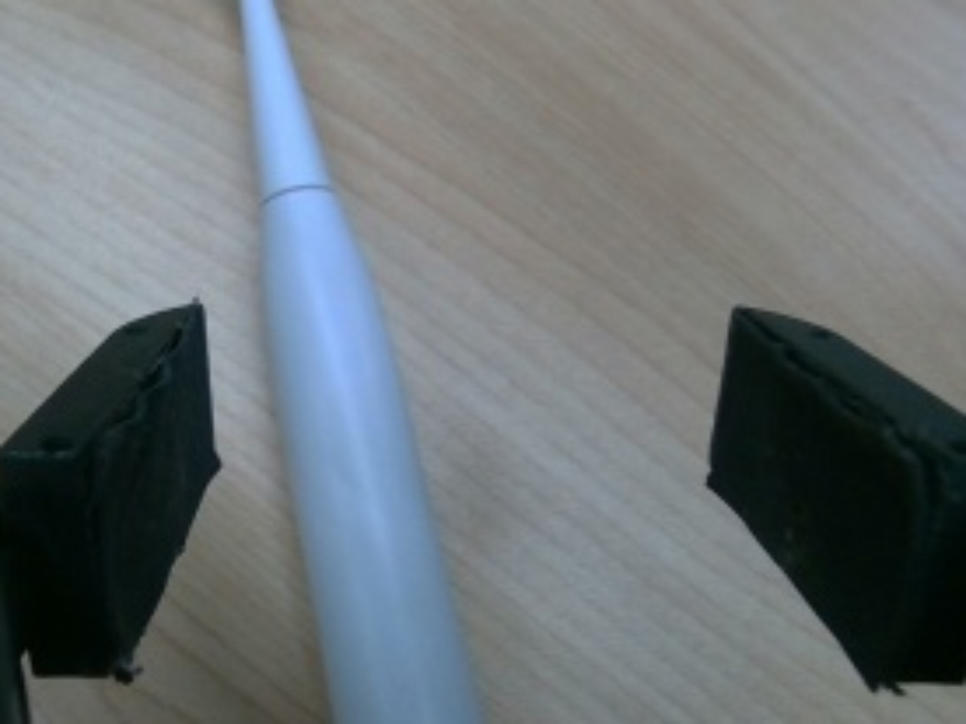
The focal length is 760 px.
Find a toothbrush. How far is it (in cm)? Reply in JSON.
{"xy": [376, 564], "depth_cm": 13.3}
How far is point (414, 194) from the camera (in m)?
0.174
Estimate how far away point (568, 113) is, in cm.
18.6
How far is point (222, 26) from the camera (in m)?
0.180
